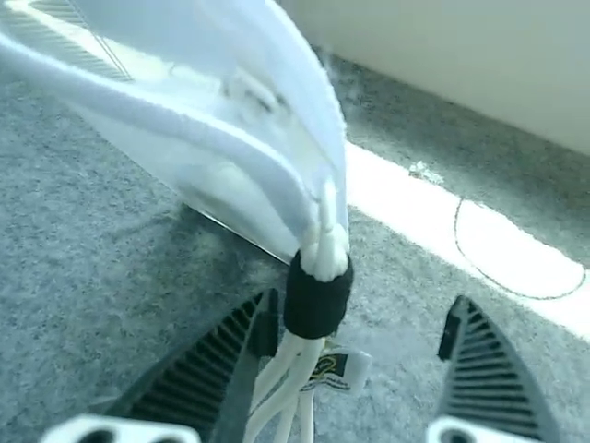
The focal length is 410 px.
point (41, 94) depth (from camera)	36.8 centimeters.
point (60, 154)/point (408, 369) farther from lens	Point (60, 154).
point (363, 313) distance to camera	25.3 centimeters.
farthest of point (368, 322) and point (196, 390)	Point (368, 322).
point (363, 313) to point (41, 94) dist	33.8 centimeters.
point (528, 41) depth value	36.7 centimeters.
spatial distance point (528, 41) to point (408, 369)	30.9 centimeters.
